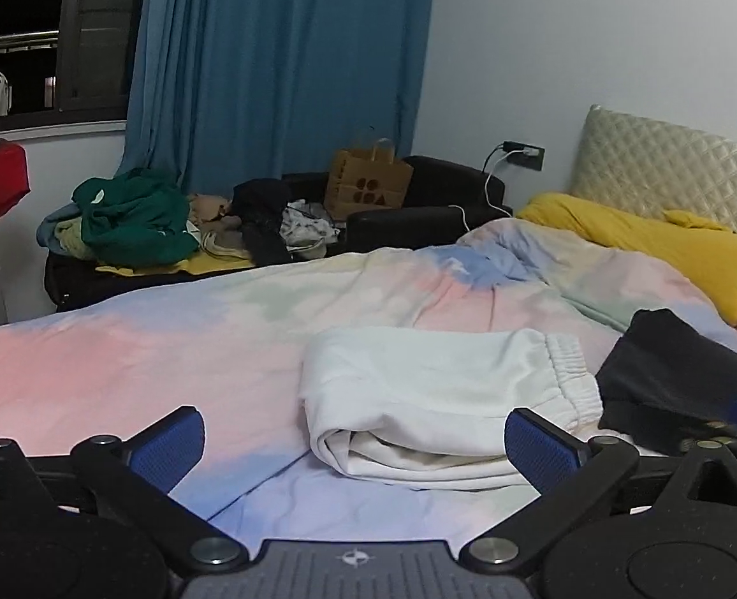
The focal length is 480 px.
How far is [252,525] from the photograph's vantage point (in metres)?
0.401

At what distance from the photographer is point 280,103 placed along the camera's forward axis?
1.915 meters

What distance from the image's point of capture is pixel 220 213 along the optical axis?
1.785m

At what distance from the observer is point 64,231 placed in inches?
56.09

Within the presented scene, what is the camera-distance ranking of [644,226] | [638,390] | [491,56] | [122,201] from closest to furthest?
[638,390] → [644,226] → [122,201] → [491,56]

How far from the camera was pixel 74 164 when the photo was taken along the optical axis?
1.582 m

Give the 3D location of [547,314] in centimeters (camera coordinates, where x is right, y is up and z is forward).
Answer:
(34.3, -2.9, 86.5)

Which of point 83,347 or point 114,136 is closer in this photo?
point 83,347

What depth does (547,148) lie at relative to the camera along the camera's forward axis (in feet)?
5.436

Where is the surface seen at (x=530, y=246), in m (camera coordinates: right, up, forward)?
(0.401, 0.130, 1.126)

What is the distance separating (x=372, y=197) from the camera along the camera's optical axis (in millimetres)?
2031

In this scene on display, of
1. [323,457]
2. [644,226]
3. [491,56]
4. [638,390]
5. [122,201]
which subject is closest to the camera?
[323,457]

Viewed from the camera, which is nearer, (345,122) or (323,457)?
(323,457)

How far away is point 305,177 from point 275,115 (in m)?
0.313

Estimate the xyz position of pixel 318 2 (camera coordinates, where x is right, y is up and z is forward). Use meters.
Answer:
(-0.215, 1.313, 1.807)

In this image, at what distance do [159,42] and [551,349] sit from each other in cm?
174.4

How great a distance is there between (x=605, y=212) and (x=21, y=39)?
2375mm

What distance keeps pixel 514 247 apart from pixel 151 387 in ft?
3.006

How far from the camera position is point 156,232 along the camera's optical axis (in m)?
1.418

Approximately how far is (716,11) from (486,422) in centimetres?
146.3

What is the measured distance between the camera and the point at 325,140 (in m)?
2.120

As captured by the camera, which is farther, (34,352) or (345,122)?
(345,122)

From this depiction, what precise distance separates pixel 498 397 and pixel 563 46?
1552 millimetres
